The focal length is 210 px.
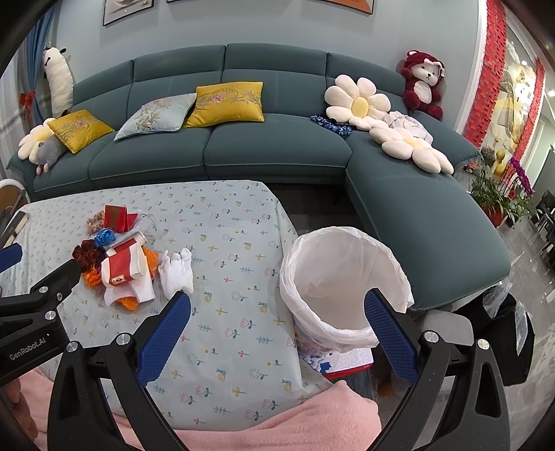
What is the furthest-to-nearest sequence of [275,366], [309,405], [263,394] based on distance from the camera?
[275,366] → [263,394] → [309,405]

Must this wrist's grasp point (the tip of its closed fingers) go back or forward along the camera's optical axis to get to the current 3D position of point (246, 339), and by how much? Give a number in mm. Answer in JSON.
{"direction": "forward", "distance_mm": 178}

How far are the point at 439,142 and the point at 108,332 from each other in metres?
1.830

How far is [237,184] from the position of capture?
587mm

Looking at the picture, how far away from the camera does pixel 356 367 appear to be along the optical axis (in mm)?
483

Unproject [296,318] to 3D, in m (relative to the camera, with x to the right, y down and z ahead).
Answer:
(0.029, 0.143, 0.341)

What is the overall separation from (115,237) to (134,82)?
1500 mm

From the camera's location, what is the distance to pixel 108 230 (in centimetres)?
33.9

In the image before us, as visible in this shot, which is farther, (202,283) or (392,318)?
(202,283)

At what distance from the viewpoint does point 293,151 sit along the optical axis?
0.936 metres

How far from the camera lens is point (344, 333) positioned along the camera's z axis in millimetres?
289

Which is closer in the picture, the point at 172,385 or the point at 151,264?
the point at 172,385

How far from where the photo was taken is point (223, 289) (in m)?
0.365

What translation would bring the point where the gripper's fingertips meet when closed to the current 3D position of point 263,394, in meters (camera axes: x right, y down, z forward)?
(-0.023, 0.197, 0.118)

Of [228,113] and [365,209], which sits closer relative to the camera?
[365,209]

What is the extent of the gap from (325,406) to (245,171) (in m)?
0.935

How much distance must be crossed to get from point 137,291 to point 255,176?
801 millimetres

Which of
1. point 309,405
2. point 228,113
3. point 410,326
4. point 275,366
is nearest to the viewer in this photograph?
point 410,326

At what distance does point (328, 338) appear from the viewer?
0.294 meters

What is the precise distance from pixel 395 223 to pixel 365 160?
1.284 ft

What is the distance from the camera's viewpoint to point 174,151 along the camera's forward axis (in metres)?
0.868

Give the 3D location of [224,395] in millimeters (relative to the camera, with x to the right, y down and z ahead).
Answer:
(-79, 234, 240)

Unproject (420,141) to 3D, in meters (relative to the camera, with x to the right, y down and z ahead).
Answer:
(0.862, -0.560, 1.011)

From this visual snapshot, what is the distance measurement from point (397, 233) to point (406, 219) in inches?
2.41

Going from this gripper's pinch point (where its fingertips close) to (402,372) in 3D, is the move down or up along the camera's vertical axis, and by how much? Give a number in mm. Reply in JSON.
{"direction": "down", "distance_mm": 22}

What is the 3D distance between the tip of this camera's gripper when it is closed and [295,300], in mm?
205

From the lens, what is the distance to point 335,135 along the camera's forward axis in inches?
40.81
